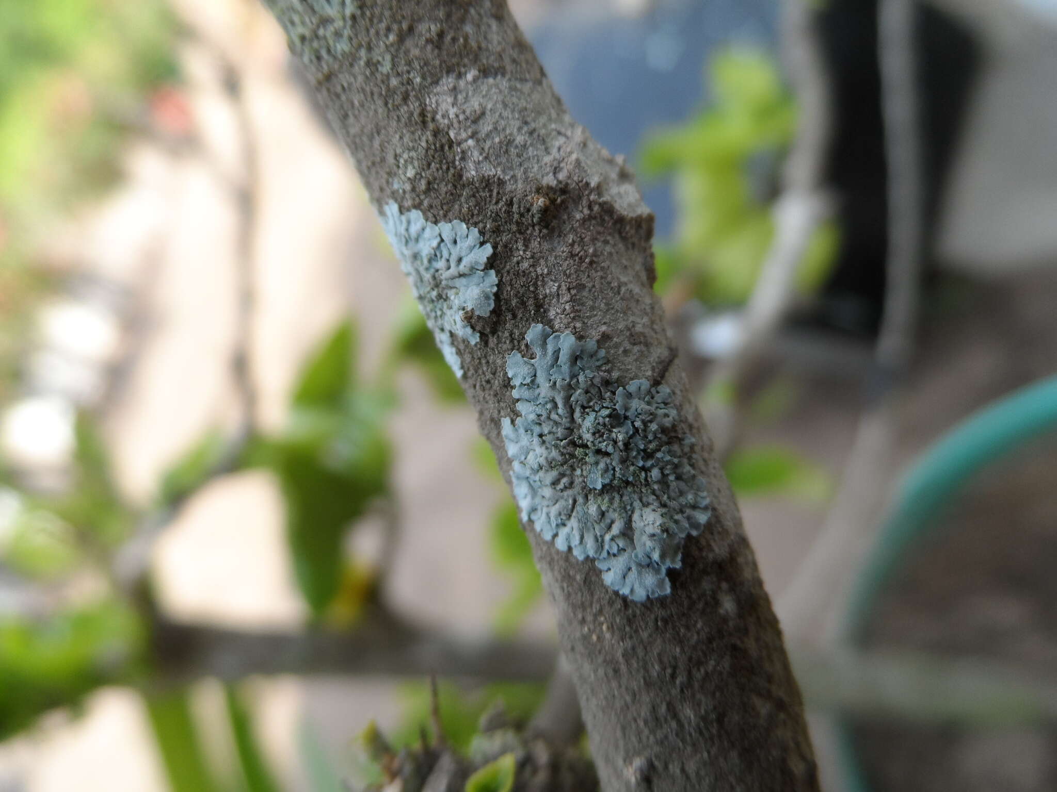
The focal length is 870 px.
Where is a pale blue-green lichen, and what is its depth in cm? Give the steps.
Pixel: (603, 464)
Edge pixels: (529, 331), (670, 590)
Span in pixels = √((670 - 529)² + (590 - 331)²) = 295 px
Physical span ≈ 3.0 cm
Depth = focal length · physical span / span in pixels = 870 · 3.0 / 295 = 8.8 cm
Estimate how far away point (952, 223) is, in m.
0.30
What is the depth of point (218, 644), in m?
0.19
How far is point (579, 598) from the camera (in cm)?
9.1
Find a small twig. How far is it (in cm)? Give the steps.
Pixel: (245, 247)
Edge pixels: (217, 48), (249, 431)
Span in pixels = √((249 - 217)² + (431 - 48)²) = 384 px
Physical span ≈ 9.0 cm
Depth = focal length · physical span / span in pixels = 870 · 9.0 / 384 = 20.4 cm
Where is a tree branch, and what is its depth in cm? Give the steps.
Pixel: (341, 654)
Edge pixels: (155, 650), (551, 657)
Span in pixels = √((551 - 155)² + (657 - 650)²) = 396 px
Physical span ≈ 8.7 cm
Depth = focal length · physical span / span in pixels = 870 · 8.7 / 396 = 19.1 cm
